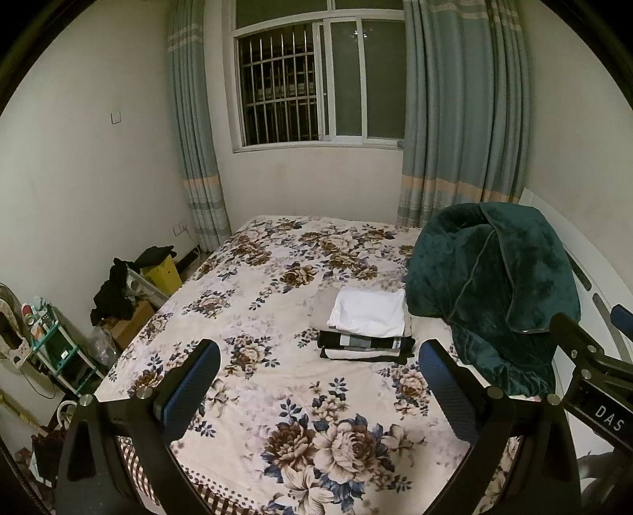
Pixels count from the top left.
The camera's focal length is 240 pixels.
Give the true size of the white garment near (359, 311) along its longest axis. Reply in plain English. Best guess, 217 mm.
Find which of the floral blanket near (291, 432) and the dark green blanket near (489, 267) lies farther from the camera. Reply in plain English. The dark green blanket is the farther one.
Could you check which is nearer to the camera, the white garment near (359, 311) or the yellow bin near (163, 276)? Reply in plain English. Closer: the white garment
